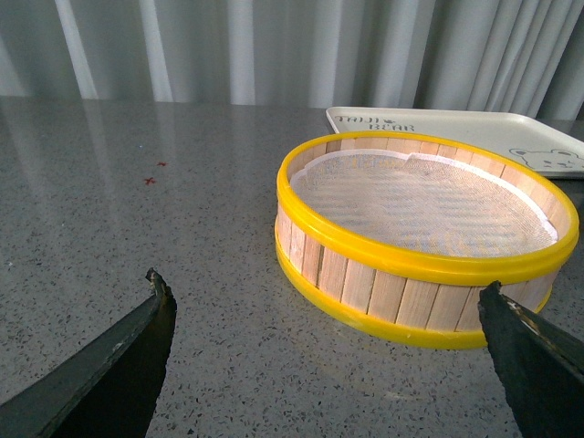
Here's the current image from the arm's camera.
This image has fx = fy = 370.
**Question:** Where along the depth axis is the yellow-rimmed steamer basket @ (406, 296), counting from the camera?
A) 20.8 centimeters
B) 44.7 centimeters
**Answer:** A

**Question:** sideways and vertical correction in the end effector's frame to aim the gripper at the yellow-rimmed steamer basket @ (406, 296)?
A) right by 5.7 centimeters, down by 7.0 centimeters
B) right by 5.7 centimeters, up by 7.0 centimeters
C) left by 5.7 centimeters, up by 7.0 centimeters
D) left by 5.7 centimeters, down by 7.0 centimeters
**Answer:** A

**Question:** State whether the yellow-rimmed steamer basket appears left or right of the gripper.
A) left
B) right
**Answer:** B

